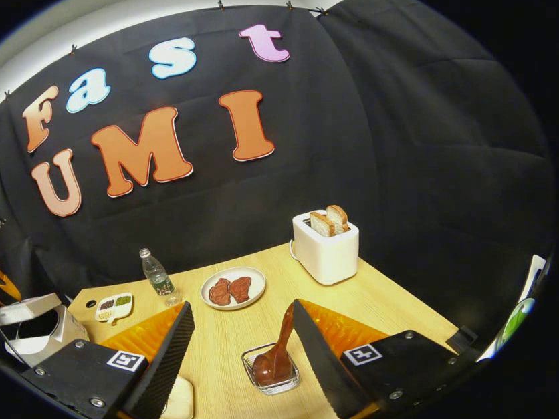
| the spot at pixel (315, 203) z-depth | 93.7 centimetres. |
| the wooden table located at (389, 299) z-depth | 42.8 centimetres. |
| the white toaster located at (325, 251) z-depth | 50.4 centimetres. |
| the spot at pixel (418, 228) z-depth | 77.7 centimetres. |
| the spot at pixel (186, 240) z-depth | 79.4 centimetres. |
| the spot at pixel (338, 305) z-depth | 45.8 centimetres. |
